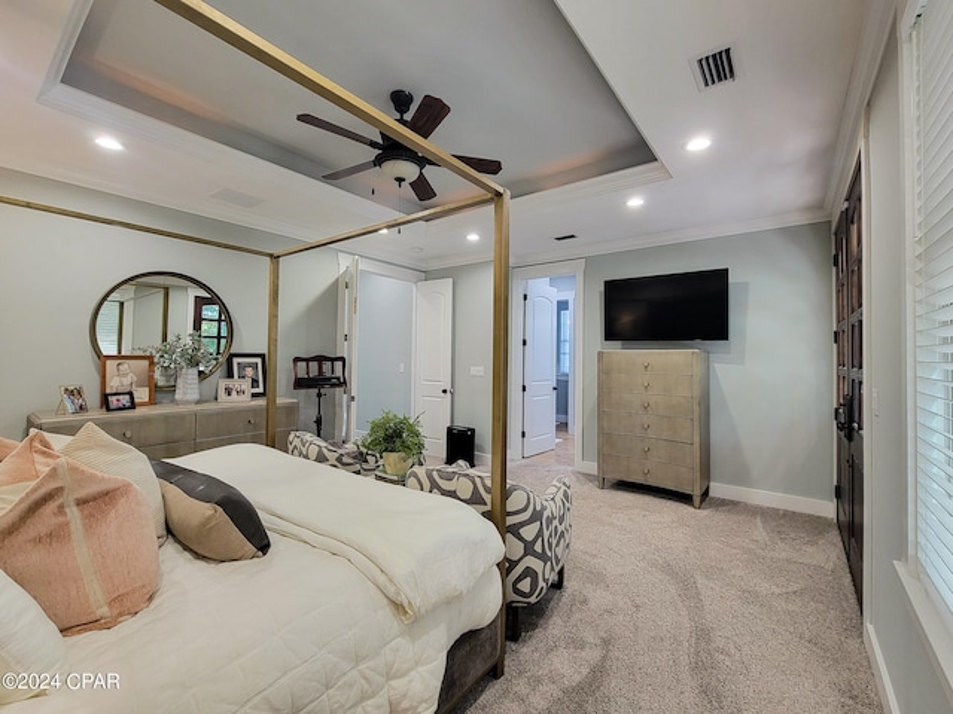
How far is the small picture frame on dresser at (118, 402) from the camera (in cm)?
304.6
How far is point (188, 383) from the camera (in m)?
3.360
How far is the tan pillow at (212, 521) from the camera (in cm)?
123.2
